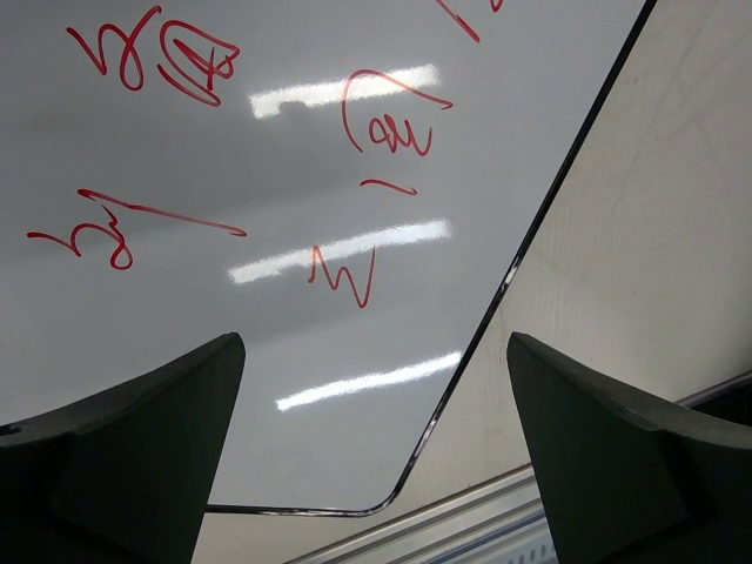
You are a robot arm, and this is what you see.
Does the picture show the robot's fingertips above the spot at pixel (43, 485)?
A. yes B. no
A.
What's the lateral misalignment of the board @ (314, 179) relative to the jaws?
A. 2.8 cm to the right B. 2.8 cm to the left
B.
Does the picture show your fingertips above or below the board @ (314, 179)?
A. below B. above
A.
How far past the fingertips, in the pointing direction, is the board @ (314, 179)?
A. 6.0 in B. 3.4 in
B.
